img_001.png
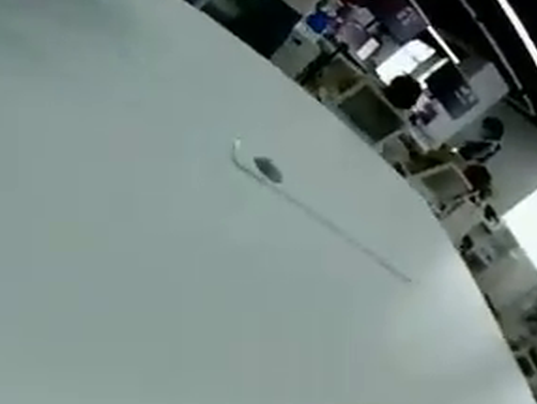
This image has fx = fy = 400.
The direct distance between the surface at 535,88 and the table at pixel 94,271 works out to 569.8 cm.
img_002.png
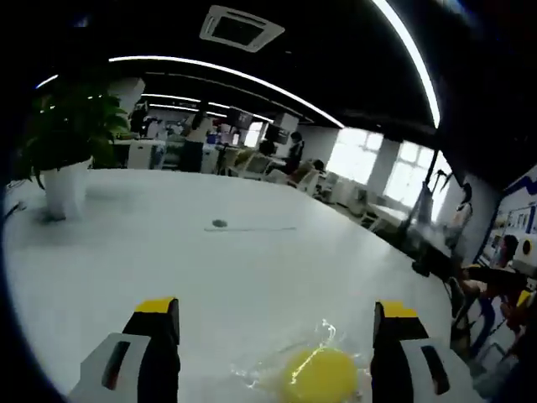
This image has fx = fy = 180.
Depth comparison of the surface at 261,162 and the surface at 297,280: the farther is the surface at 261,162.
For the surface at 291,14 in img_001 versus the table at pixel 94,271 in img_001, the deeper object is the surface at 291,14 in img_001.
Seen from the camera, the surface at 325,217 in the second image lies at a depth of 79.0 cm.
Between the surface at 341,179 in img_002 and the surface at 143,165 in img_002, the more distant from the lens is the surface at 341,179 in img_002.
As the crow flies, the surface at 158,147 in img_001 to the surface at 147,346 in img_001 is 17.8 cm.
